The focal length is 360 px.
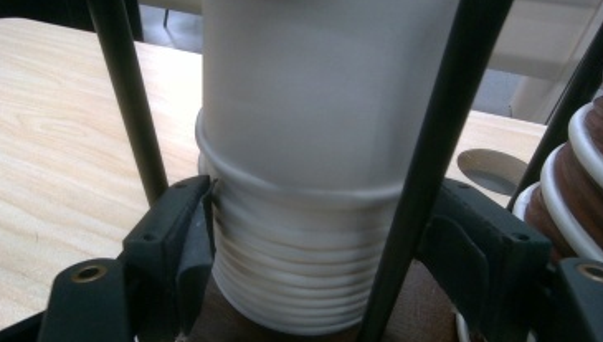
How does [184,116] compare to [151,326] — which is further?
[184,116]

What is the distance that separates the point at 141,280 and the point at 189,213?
17 mm

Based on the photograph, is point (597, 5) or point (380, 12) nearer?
point (380, 12)

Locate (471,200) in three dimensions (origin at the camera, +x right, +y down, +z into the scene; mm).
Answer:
(36, 6, 78)

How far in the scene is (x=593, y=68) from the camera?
103 mm

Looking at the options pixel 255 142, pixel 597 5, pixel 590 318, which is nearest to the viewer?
pixel 590 318

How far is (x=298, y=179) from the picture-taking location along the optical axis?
0.07m

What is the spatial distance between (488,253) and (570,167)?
37 millimetres

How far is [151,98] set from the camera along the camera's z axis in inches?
10.89

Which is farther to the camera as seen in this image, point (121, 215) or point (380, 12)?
point (121, 215)

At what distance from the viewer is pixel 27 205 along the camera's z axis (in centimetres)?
17.3

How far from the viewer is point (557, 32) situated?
119.6 centimetres

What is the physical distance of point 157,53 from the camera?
1.171 feet

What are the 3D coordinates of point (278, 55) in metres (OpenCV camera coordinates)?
(-0.004, -0.020, 0.061)

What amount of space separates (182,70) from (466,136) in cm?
24.6

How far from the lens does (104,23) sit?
0.223ft

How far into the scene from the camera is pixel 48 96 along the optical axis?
0.882 feet

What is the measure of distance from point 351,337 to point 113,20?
0.11 m

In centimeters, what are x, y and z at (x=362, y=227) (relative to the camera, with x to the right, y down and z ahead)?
(1.3, 1.2, 7.9)

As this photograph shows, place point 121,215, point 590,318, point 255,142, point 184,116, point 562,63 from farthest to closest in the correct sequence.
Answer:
point 562,63
point 184,116
point 121,215
point 255,142
point 590,318

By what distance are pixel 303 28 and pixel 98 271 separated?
5.2 cm

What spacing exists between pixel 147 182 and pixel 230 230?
0.02m

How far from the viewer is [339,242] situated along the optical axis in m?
0.08
